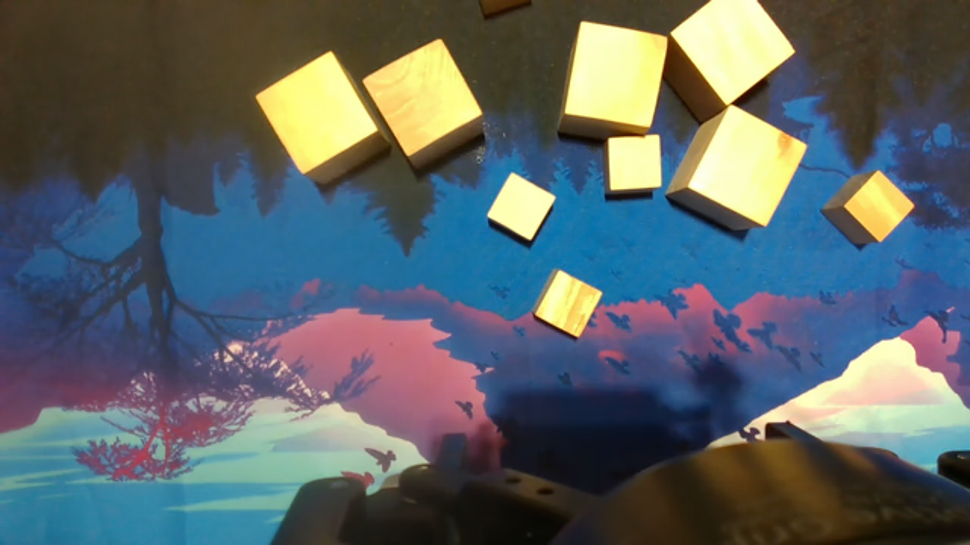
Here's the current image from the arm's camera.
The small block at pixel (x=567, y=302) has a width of 31 millimeters.
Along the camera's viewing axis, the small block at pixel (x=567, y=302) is 397 millimeters out.
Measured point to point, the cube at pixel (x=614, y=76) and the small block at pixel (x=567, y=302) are 128 millimeters apart.
